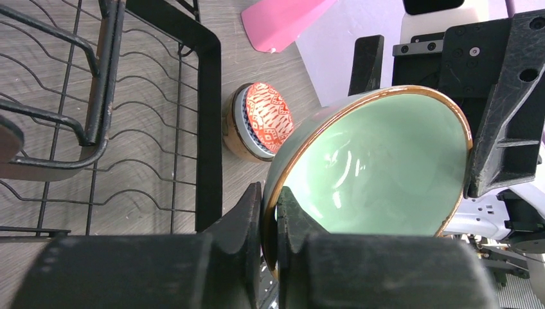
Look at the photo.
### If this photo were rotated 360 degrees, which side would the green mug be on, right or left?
right

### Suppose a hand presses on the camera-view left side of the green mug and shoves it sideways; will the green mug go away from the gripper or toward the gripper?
away from the gripper

